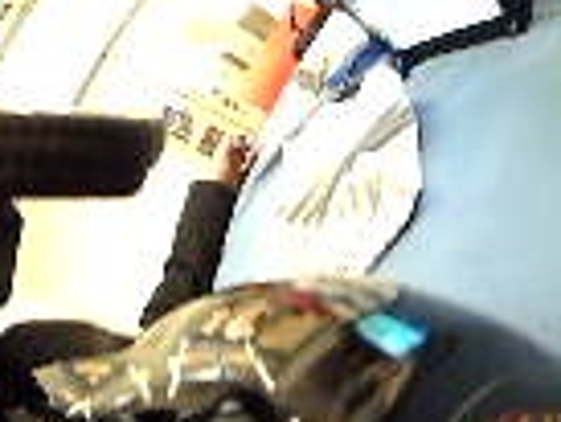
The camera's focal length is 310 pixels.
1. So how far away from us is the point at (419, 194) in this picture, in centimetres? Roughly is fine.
~19 centimetres.
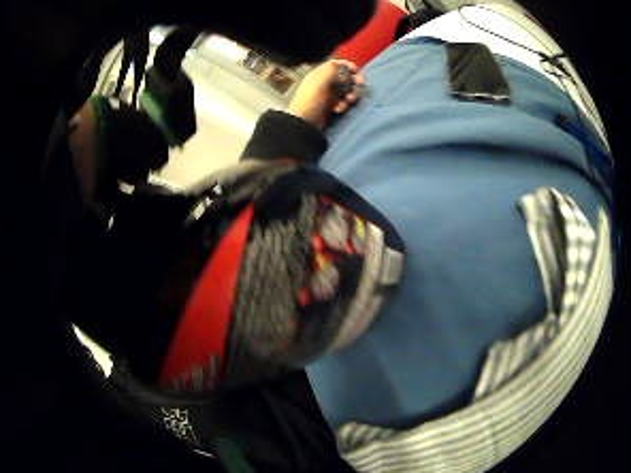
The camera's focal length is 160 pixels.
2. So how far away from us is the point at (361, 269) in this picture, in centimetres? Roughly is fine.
~7 centimetres.
